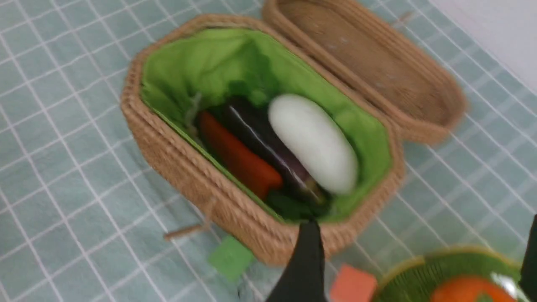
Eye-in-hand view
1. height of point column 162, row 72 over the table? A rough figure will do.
97 mm.
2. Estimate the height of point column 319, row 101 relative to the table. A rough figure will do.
76 mm.
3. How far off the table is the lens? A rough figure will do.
413 mm.
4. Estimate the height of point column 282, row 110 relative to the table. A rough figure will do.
76 mm.
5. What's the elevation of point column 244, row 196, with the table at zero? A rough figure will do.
114 mm.
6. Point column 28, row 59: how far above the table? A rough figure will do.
0 mm.
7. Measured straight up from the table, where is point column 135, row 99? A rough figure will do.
123 mm.
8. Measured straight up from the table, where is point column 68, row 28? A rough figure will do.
0 mm.
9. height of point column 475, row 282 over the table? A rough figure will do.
52 mm.
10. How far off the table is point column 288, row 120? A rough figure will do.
77 mm.
